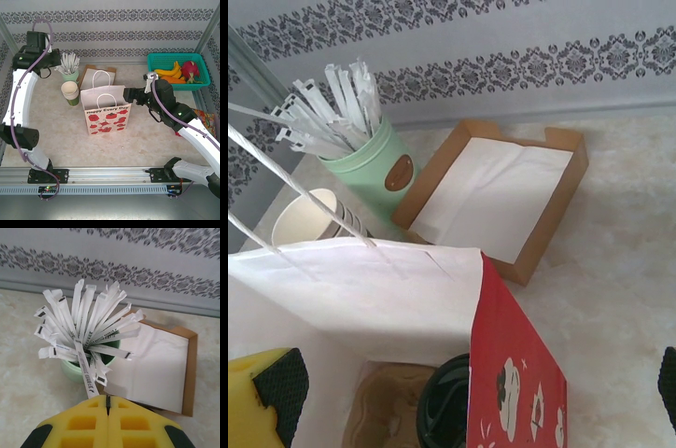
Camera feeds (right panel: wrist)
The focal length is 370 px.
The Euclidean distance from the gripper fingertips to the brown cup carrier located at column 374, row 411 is 35.2 cm.
